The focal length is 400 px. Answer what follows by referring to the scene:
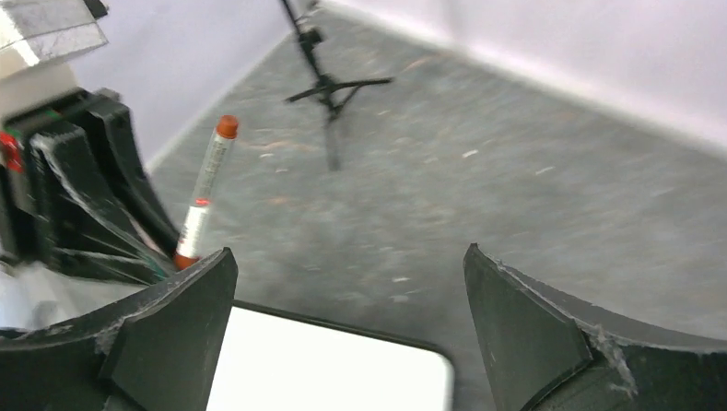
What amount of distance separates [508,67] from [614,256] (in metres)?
0.323

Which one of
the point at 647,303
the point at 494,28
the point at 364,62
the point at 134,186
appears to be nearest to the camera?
the point at 134,186

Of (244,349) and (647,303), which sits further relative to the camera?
(647,303)

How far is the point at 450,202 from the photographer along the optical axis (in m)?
0.533

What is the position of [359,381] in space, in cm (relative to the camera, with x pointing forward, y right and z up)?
(32.5, -0.3, -14.5)

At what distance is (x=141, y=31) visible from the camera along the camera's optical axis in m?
0.669

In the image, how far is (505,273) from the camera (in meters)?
0.111

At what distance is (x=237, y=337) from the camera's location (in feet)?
1.183

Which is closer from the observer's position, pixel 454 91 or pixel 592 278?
pixel 592 278

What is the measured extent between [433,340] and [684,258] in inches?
11.20

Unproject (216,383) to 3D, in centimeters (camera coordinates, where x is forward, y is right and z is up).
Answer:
(38.8, -14.7, -17.7)

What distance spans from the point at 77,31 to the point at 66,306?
1.960ft

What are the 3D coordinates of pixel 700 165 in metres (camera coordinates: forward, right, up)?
(0.478, 0.400, 0.047)

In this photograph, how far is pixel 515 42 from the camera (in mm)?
586

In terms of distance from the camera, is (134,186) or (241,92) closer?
(134,186)

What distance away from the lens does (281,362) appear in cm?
35.0

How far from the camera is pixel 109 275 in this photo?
241 mm

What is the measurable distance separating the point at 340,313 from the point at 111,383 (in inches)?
17.20

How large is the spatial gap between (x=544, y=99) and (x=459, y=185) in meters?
0.182

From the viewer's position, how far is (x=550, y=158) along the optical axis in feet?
1.735

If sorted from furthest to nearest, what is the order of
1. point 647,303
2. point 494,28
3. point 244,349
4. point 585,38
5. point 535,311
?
1. point 494,28
2. point 585,38
3. point 647,303
4. point 244,349
5. point 535,311

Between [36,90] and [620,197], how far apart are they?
0.554 m

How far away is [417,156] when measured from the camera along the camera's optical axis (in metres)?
0.581
